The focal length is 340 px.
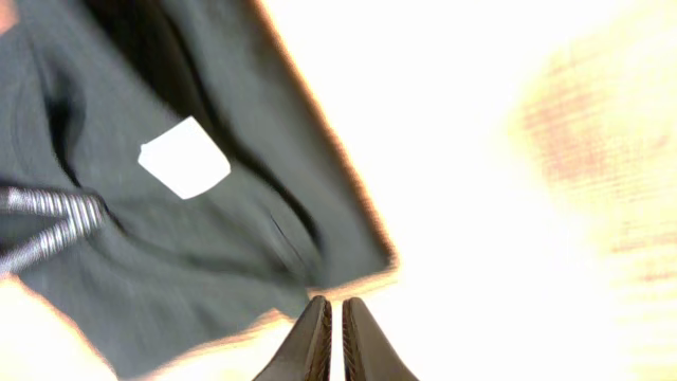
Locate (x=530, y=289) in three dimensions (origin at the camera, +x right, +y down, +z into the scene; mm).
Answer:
(101, 52, 176)

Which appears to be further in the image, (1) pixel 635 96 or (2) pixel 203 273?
(2) pixel 203 273

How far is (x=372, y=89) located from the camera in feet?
0.554

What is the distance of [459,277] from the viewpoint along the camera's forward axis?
18.8 cm

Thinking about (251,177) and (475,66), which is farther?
(251,177)

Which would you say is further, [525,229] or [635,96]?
[525,229]

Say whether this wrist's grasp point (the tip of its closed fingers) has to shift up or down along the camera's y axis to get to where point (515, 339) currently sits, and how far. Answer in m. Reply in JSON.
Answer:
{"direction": "down", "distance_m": 0.049}

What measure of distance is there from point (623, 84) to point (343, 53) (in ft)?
0.382

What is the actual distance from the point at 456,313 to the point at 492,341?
0.025 m

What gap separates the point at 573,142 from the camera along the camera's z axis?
0.144 m

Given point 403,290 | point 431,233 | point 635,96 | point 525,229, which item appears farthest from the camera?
point 403,290

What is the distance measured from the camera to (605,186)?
0.146m

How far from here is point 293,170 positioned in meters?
0.178

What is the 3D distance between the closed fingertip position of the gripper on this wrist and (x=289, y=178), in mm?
96

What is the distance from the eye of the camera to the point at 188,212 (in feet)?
0.631

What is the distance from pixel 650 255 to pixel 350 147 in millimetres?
144

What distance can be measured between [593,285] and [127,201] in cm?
25.0

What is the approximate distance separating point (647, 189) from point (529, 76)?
6.8 centimetres

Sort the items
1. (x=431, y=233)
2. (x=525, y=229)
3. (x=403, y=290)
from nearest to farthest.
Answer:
1. (x=525, y=229)
2. (x=431, y=233)
3. (x=403, y=290)

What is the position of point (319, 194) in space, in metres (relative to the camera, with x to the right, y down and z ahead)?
(-0.008, 0.003, 0.182)

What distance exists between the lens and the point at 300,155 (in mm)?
178

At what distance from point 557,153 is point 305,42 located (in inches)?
5.09

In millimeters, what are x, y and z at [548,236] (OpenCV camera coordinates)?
(102, 23, 163)

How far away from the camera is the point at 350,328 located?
2.87 inches

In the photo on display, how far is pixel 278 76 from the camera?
6.84 inches

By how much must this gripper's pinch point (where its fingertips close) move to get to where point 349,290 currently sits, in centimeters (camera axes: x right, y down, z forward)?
(0.9, 2.6, 11.2)

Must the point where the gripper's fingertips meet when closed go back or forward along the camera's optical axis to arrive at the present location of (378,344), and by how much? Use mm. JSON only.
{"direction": "back", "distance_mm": 30}
